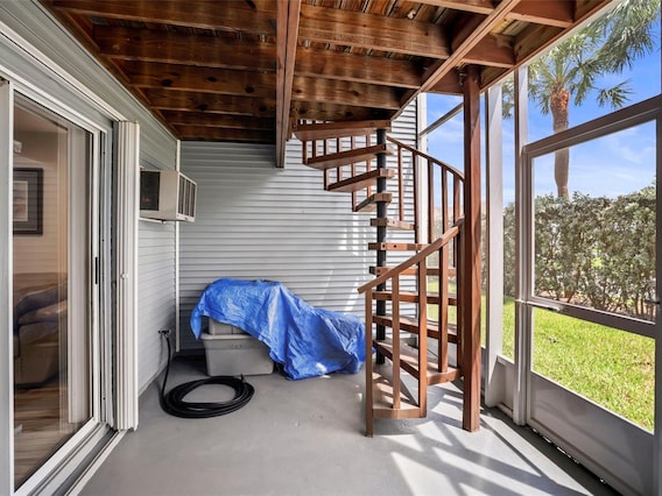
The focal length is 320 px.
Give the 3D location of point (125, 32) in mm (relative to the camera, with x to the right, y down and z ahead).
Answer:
(-1326, -1396, 2107)

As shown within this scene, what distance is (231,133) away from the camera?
3.93m

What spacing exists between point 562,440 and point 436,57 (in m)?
2.70

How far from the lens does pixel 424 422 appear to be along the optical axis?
8.32 feet

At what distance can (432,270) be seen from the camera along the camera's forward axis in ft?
8.89

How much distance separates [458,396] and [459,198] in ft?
6.06

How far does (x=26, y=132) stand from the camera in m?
1.65

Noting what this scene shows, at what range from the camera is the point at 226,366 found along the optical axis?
339 centimetres

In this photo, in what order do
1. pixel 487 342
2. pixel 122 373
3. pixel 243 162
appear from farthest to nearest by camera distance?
pixel 243 162, pixel 487 342, pixel 122 373

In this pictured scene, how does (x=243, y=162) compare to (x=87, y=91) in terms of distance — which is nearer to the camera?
(x=87, y=91)

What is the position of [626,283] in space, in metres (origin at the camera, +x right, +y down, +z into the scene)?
(1.71, 0.21, 1.85)

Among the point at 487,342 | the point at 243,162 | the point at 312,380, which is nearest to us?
the point at 487,342

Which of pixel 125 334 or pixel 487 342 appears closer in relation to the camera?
pixel 125 334

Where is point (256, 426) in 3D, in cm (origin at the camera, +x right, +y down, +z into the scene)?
(-56, 136, 247)

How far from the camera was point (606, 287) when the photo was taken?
78.0 inches

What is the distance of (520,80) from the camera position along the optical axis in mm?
2512

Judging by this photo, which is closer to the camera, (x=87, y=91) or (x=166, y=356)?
(x=87, y=91)

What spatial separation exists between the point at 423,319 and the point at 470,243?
0.68 meters

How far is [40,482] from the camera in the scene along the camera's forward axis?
5.70ft

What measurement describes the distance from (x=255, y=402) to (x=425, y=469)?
152cm

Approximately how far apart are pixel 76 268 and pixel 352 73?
2321mm

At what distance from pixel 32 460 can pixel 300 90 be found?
115 inches

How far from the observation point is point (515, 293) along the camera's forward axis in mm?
2573
